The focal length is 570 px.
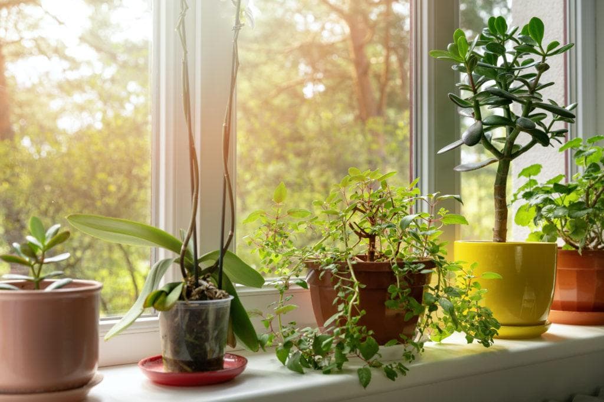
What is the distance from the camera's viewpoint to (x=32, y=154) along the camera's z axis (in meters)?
1.05

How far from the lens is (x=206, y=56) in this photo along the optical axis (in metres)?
1.18

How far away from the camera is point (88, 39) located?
1.11 m

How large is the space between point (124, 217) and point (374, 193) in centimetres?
51

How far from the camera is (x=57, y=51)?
108 cm

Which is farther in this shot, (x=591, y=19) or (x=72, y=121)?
(x=591, y=19)

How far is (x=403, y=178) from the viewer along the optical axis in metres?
1.56

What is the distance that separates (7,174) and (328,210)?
59 cm

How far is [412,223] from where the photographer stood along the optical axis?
125cm

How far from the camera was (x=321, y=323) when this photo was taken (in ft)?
3.80

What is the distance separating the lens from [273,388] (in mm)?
929

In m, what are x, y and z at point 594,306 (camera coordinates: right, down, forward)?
(0.79, 0.29, 1.55)

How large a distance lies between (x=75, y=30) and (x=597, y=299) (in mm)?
1434

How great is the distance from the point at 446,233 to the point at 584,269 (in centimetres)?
38

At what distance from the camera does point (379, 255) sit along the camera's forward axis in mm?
1199

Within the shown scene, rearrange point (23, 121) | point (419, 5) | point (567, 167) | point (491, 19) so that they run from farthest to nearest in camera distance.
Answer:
1. point (567, 167)
2. point (419, 5)
3. point (491, 19)
4. point (23, 121)

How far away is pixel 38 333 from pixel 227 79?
0.64 metres

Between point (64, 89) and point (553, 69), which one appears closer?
point (64, 89)

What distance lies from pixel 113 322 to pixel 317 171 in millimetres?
584

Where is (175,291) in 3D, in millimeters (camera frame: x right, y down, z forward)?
(-199, 142, 901)

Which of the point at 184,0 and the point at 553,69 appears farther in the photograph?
the point at 553,69

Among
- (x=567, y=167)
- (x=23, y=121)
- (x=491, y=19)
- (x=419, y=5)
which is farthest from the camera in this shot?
(x=567, y=167)

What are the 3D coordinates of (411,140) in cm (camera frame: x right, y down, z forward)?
(30, -17, 157)
